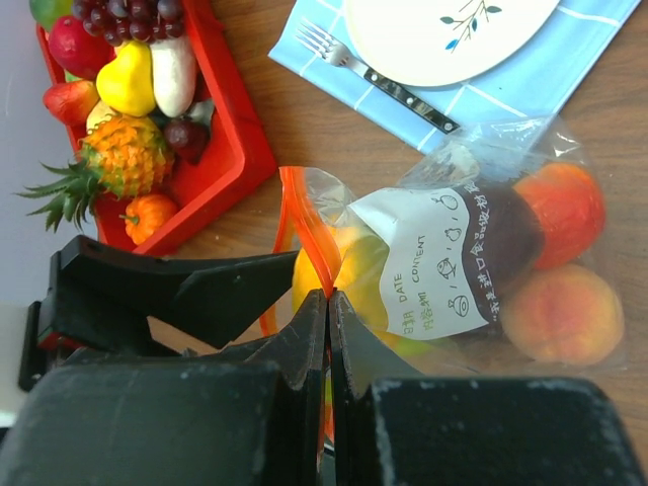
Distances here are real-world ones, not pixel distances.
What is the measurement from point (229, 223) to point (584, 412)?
1.720 ft

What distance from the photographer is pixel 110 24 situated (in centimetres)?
45.0

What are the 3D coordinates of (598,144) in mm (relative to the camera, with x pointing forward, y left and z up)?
(310, -210, 83)

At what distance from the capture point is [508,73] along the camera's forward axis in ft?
1.108

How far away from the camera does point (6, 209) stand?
61.2 cm

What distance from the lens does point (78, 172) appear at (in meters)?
0.499

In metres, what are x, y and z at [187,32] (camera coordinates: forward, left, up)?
(0.434, 0.159, 0.239)

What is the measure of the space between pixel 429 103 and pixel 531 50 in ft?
0.300

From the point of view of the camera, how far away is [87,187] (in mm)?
506

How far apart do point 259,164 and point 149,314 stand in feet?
0.880

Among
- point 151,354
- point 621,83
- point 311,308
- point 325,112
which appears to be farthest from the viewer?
point 325,112

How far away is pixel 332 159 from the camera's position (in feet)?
1.442

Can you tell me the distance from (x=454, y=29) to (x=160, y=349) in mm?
351

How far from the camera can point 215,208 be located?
0.488 meters

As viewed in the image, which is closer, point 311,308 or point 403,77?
point 311,308

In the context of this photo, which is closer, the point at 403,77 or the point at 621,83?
the point at 621,83

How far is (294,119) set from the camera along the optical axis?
463 mm

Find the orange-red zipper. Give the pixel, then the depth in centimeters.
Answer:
(309, 223), 17.4 centimeters
